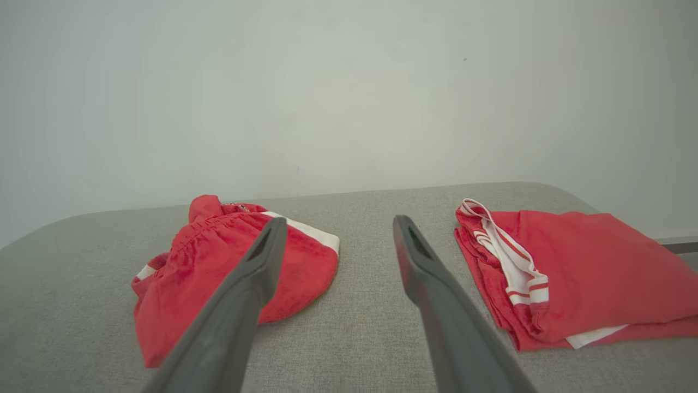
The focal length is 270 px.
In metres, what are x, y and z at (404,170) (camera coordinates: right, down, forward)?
(0.129, -0.110, 0.636)

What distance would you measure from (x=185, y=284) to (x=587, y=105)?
769 millimetres

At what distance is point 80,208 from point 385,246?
913mm

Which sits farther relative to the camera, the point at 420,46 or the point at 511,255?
the point at 420,46

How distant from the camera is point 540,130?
57.7 centimetres

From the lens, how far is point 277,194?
684mm

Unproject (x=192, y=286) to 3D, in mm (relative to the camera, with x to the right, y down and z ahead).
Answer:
(-128, 57, 217)

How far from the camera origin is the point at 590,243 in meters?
0.26

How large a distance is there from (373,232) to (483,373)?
29.4 centimetres

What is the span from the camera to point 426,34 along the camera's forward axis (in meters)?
0.51

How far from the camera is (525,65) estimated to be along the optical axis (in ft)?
1.72

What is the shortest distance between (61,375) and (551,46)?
847 millimetres

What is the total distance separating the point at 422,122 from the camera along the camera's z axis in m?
0.58

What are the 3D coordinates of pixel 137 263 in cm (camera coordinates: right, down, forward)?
(-27.5, 6.1, 34.1)

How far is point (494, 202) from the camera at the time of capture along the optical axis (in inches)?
15.74

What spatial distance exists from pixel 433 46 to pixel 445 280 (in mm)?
581

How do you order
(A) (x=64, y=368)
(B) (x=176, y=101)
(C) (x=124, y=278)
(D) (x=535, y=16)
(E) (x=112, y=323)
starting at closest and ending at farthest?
(A) (x=64, y=368) < (E) (x=112, y=323) < (C) (x=124, y=278) < (D) (x=535, y=16) < (B) (x=176, y=101)

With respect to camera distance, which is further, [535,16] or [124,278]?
[535,16]

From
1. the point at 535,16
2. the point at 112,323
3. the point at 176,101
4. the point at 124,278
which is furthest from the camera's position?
the point at 176,101

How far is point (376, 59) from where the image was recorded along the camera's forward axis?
0.54m

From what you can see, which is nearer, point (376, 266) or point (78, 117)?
point (376, 266)

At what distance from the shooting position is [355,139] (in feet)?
2.00

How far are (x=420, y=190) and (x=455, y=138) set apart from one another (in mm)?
218
